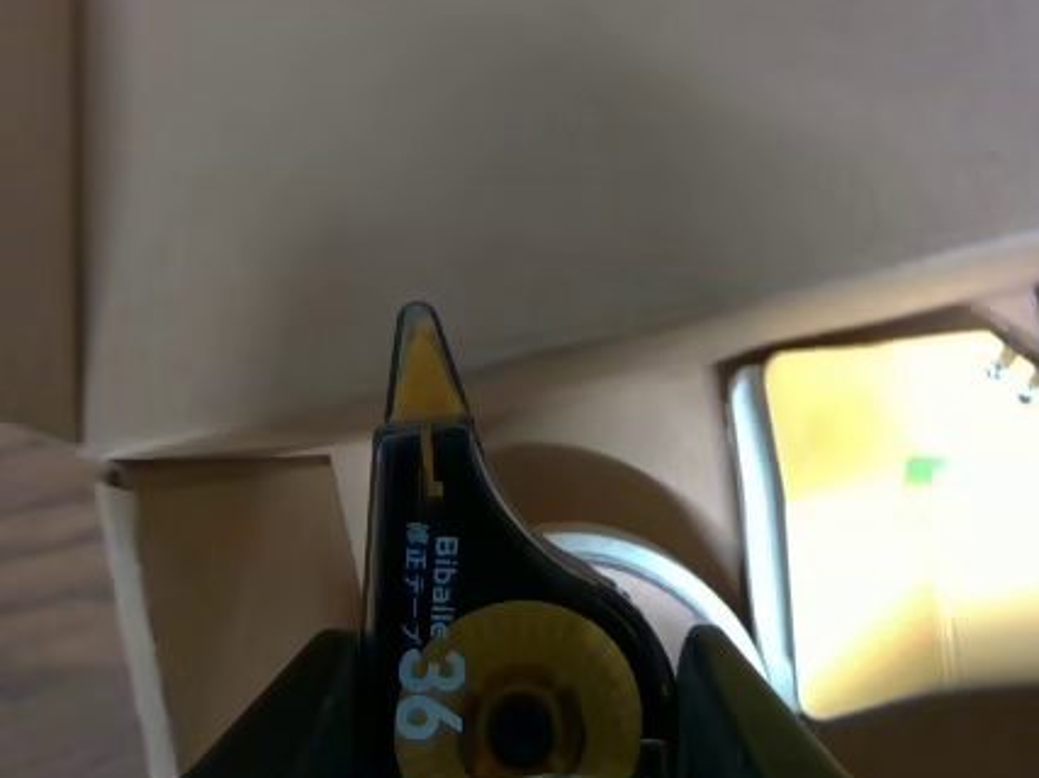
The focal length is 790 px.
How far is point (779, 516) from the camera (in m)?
0.174
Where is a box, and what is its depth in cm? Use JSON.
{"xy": [181, 159], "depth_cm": 11.7}
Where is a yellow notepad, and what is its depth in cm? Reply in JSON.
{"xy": [950, 531], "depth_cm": 17.7}
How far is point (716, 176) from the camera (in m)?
0.110
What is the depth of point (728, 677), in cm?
7.9
